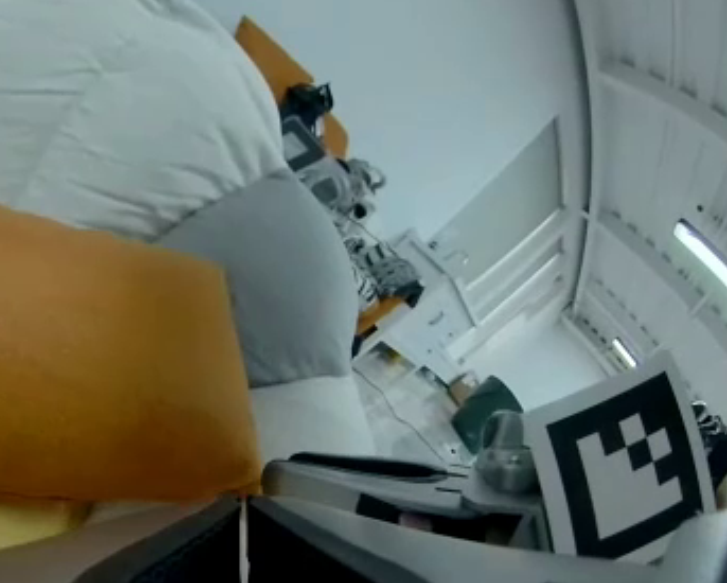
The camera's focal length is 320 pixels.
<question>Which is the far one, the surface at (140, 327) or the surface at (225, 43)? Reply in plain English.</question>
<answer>Looks like the surface at (225, 43).</answer>
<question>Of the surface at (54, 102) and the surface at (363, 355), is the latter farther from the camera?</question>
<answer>Yes.</answer>
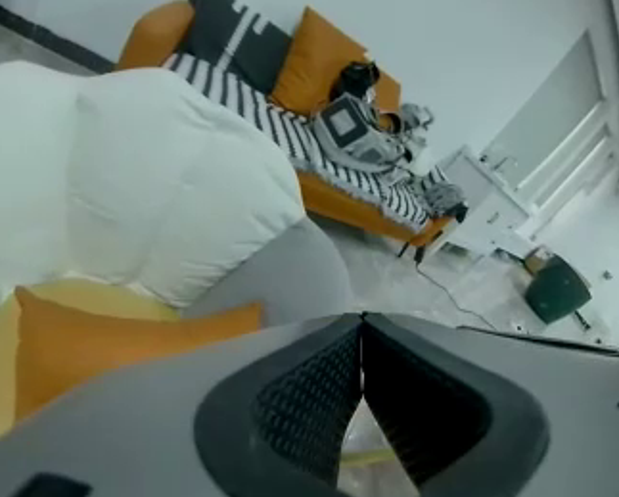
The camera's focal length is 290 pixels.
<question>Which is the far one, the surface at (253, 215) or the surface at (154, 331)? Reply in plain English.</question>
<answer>Looks like the surface at (253, 215).</answer>
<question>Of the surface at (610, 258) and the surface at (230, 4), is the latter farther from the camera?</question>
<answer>No.</answer>
